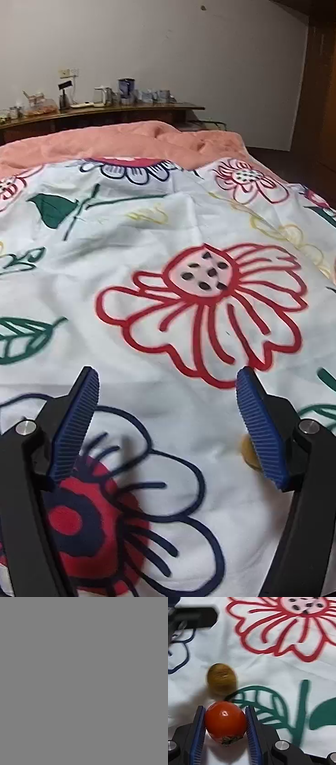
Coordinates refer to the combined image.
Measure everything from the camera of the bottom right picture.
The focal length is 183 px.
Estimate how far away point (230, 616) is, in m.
0.220
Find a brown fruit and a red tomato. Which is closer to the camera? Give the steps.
Brown fruit: at (222, 678), depth: about 14.8 cm
Red tomato: at (225, 721), depth: about 10.7 cm
Comparison: 10.7 < 14.8
Closer to the camera: red tomato
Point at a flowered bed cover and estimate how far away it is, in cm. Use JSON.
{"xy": [286, 676], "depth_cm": 15.5}
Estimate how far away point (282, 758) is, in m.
0.072
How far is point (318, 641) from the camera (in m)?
0.176
